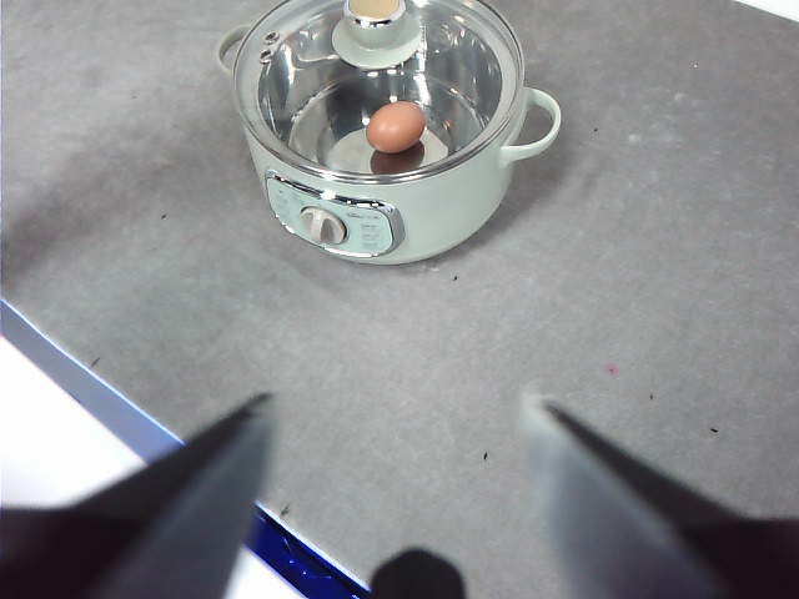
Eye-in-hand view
1. How far sideways, vertically and forward or back is the reddish-brown egg at pixel (396, 126) from the tool tip?
(A) 1.1 cm to the left / 3.3 cm down / 41.4 cm forward
(B) 1.1 cm to the left / 3.3 cm up / 41.4 cm forward
B
2. My fingers vs the pot at pixel (412, 212): how far apart, left to right?
0.3 cm to the right.
3. How far to go forward till I'm level with the pot at pixel (412, 212)?
(A) 9.7 cm
(B) 17.7 cm
(C) 32.4 cm
(D) 5.3 cm
C
